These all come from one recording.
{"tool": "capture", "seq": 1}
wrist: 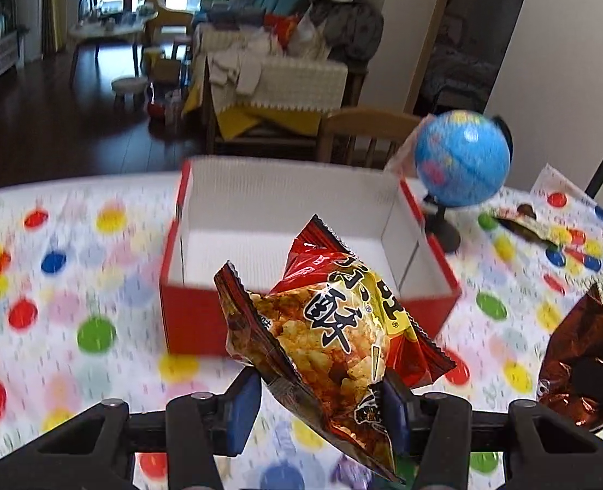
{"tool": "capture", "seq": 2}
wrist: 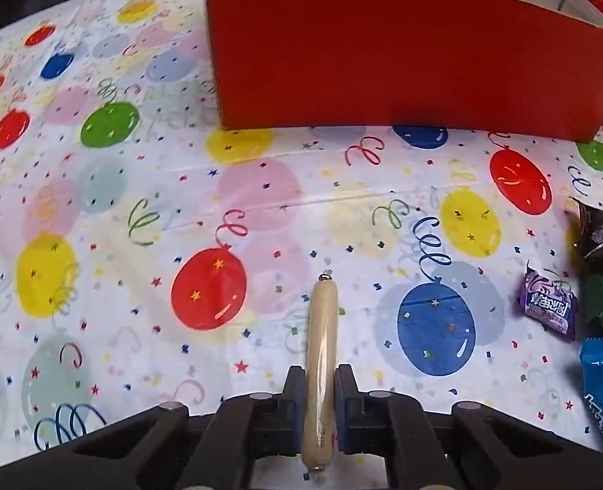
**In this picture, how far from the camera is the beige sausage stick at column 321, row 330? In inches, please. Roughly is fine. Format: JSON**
{"answer_in": 6}

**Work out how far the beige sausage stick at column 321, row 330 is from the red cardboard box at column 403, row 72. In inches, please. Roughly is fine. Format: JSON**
{"answer_in": 6}

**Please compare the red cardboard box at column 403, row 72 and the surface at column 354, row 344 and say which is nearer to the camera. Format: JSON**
{"answer": "surface at column 354, row 344"}

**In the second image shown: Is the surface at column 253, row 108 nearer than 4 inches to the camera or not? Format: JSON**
{"answer": false}

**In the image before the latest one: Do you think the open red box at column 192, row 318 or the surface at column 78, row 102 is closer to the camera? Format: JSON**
{"answer": "open red box at column 192, row 318"}

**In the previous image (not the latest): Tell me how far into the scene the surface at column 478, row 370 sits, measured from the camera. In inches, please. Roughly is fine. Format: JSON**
{"answer_in": 17}

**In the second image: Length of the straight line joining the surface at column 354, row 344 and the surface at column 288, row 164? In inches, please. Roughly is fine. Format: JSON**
{"answer_in": 4}

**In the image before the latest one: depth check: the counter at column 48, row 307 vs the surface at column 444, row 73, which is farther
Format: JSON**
{"answer": "surface at column 444, row 73"}

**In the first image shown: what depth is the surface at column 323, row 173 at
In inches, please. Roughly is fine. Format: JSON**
{"answer_in": 20}

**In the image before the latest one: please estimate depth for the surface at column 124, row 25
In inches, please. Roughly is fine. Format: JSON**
{"answer_in": 113}

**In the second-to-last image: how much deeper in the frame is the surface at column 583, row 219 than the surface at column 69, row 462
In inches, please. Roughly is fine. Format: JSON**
{"answer_in": 24}

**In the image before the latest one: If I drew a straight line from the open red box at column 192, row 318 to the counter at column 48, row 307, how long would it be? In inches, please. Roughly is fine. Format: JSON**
{"answer_in": 8}

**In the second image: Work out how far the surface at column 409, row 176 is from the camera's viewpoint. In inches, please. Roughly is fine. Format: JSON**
{"answer_in": 9}

